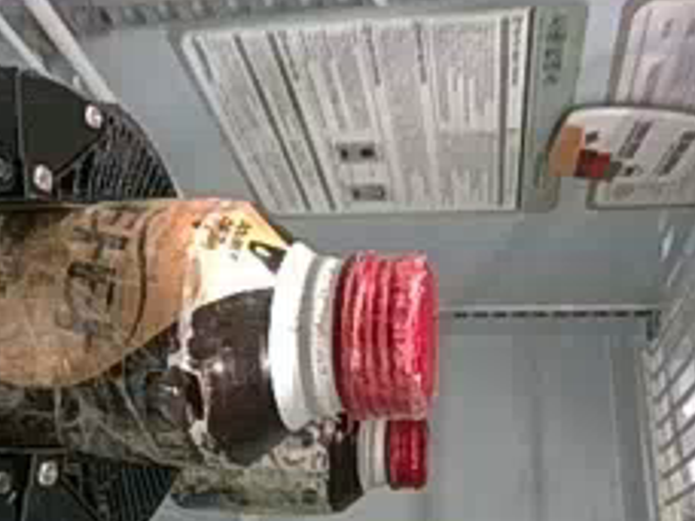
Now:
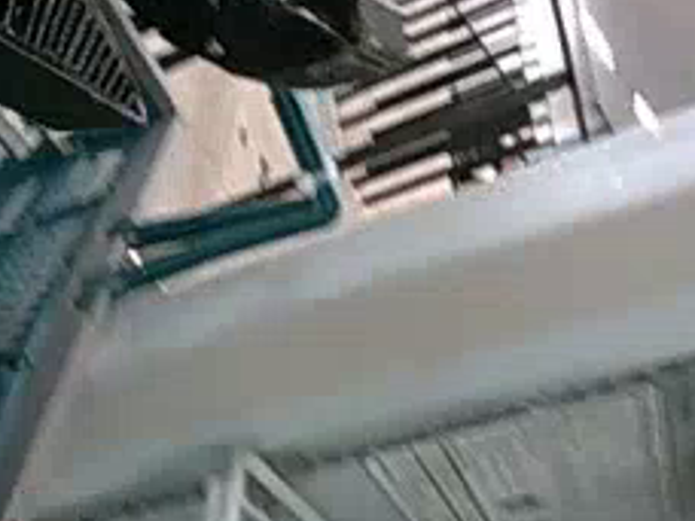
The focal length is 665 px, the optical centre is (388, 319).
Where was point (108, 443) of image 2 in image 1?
out of view
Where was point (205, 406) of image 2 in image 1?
out of view
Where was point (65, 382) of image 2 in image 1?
out of view
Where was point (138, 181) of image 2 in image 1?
out of view
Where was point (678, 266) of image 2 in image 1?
out of view
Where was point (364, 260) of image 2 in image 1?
out of view
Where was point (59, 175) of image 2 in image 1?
out of view
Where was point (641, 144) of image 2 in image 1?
out of view
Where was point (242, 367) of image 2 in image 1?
out of view
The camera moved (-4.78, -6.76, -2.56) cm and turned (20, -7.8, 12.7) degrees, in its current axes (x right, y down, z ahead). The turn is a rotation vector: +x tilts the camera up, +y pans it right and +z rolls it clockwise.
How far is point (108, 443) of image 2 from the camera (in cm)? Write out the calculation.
In image 1: out of view, so can't triangulate
Estimated depth ≈ 30.3 cm
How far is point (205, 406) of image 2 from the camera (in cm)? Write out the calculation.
In image 1: out of view, so can't triangulate
Estimated depth ≈ 28.6 cm
